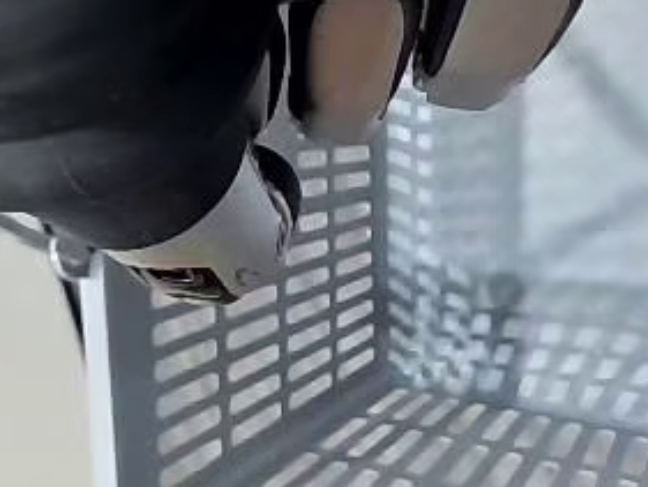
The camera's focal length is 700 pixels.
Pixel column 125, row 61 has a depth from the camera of 6 centimeters.
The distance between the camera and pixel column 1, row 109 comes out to 6 centimeters.
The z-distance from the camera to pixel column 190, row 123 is 7 centimeters.
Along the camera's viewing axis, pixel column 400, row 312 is 39 centimeters out.
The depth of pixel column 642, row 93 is 30 centimeters.
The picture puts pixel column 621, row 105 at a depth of 31 centimeters.
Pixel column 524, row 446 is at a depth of 33 centimeters.
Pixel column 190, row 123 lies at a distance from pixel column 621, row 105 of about 28 centimeters.
